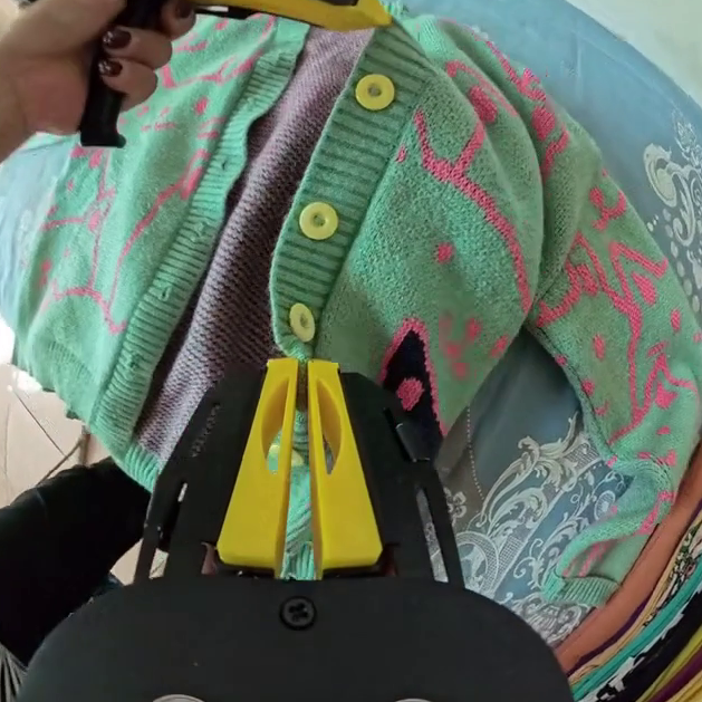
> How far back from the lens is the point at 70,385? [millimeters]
276 mm.
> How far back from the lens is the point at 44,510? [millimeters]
240 mm.
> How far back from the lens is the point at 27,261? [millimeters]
281 mm.
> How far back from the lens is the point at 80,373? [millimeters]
275 mm.
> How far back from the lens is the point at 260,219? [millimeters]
260 mm.
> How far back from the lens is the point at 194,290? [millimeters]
284 mm.
